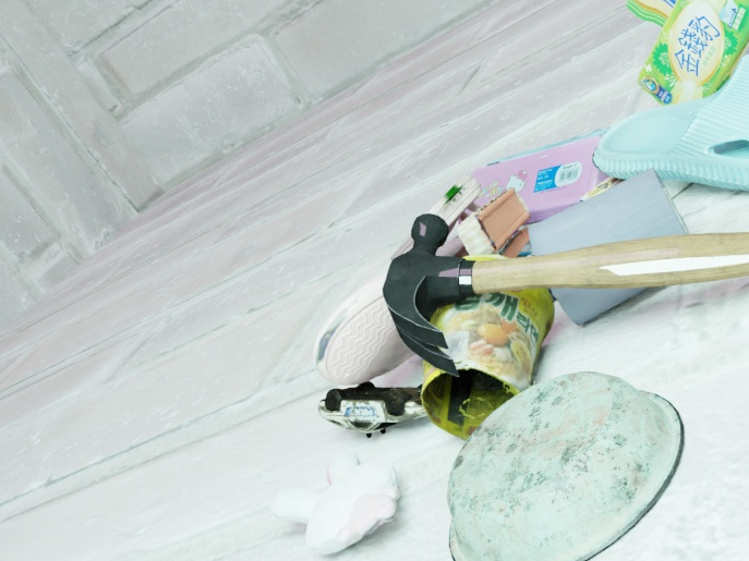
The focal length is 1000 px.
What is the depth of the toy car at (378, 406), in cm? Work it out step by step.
Opposite edges: (319, 415), (420, 397)
Physical size ≈ 7.9 cm
Size in pixels = √((420 − 319)² + (415 − 397)²) = 103 px
Depth = focal length × physical size ÷ size in pixels = 1000 × 7.9 ÷ 103 = 76.7 cm
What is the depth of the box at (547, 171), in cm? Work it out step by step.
Opposite edges: (473, 208), (599, 169)
Physical size ≈ 13.9 cm
Size in pixels = √((599 − 473)² + (208 − 169)²) = 132 px
Depth = focal length × physical size ÷ size in pixels = 1000 × 13.9 ÷ 132 = 105.3 cm
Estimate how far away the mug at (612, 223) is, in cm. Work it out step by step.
Opposite edges: (551, 293), (685, 225)
Physical size ≈ 11.5 cm
Size in pixels = √((685 − 551)² + (293 − 225)²) = 150 px
Depth = focal length × physical size ÷ size in pixels = 1000 × 11.5 ÷ 150 = 76.7 cm
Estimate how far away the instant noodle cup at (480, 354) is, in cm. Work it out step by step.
Opposite edges: (467, 299), (467, 438)
Physical size ≈ 9.9 cm
Size in pixels = 438 − 299 = 139 px
Depth = focal length × physical size ÷ size in pixels = 1000 × 9.9 ÷ 139 = 71.2 cm
